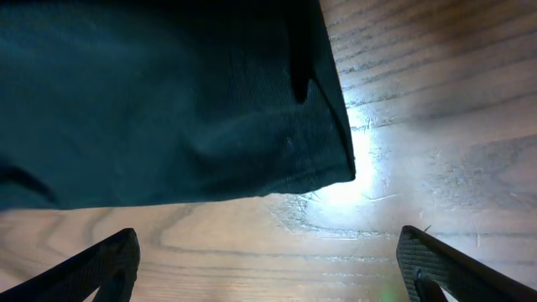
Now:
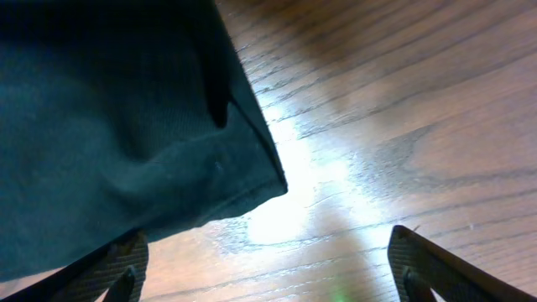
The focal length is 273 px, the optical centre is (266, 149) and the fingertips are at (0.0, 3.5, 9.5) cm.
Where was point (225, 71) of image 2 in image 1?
[311, 46]
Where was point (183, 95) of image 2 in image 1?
[266, 67]
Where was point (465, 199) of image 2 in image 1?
out of view
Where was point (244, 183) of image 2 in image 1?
[312, 163]
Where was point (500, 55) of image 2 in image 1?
out of view
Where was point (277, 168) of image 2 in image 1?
[348, 153]
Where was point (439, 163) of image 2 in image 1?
out of view
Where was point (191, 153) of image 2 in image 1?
[266, 124]
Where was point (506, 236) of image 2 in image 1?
out of view
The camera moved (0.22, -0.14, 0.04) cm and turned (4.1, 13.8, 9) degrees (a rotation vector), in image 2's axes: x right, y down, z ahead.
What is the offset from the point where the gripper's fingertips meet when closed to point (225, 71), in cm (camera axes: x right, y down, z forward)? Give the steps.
Same point in image 1: (311, 46)
Lens distortion: small
Without the rotation = (311, 46) rotated by (-4.1, -13.8, -9) degrees = (230, 68)
Parallax in x = 230 − 225 = 5 px, too small to triangulate
Depth by eye ≈ 11.3 cm
Right of the camera = (x − centre x) × depth / focal length = (225 − 266) × 11.3 / 273 = -1.7 cm
Down from the camera = (y − centre y) × depth / focal length = (71 − 149) × 11.3 / 273 = -3.2 cm
From the fingertips = (right, down, depth) − fingertips = (-1.7, -3.2, 11.3) − (0.0, 3.5, 9.5) = (-1.7, -6.7, 1.8) cm
Would the fingertips close on that exact spot? no
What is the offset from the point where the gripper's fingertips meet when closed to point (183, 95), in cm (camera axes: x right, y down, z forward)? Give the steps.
Same point in image 1: (266, 67)
Lens distortion: small
Without the rotation = (266, 67) rotated by (-4.1, -13.8, -9) degrees = (188, 92)
Parallax in x = 188 − 183 = 5 px, too small to triangulate
Depth by eye ≈ 11.6 cm
Right of the camera = (x − centre x) × depth / focal length = (183 − 266) × 11.6 / 273 = -3.5 cm
Down from the camera = (y − centre y) × depth / focal length = (95 − 149) × 11.6 / 273 = -2.3 cm
From the fingertips = (right, down, depth) − fingertips = (-3.5, -2.3, 11.6) − (0.0, 3.5, 9.5) = (-3.5, -5.8, 2.1) cm
Would the fingertips close on that exact spot? no
